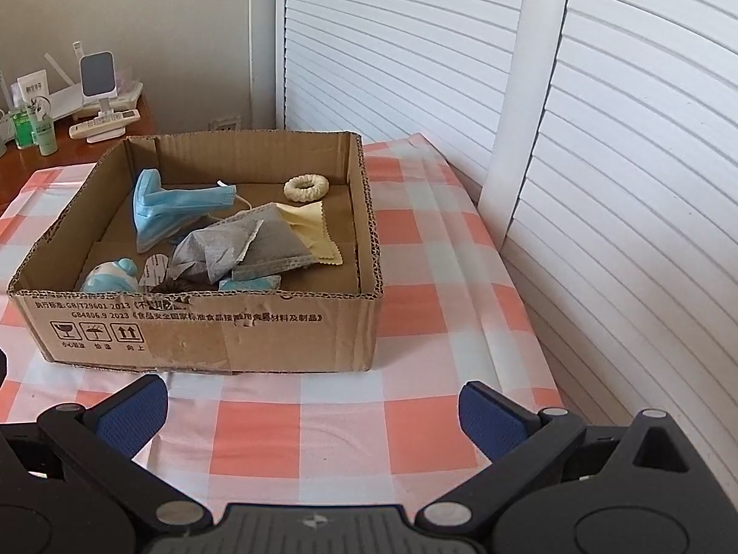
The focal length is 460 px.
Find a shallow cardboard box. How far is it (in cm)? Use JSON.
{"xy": [318, 325], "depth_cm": 27.1}
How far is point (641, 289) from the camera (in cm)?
31.2
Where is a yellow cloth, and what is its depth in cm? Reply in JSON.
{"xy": [307, 220], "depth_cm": 39.8}
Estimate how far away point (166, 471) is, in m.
0.250
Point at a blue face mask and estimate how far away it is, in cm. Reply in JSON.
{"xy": [162, 212], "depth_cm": 35.1}
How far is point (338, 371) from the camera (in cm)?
31.1
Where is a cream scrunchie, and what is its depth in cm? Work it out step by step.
Position in the image: (307, 187)
Endpoints: (284, 188), (328, 188)
Size in pixels = 328 - 284 = 44 px
Real size ≈ 4.4 cm
Depth = focal length · real size / size in pixels = 460 · 4.4 / 44 = 46.0 cm
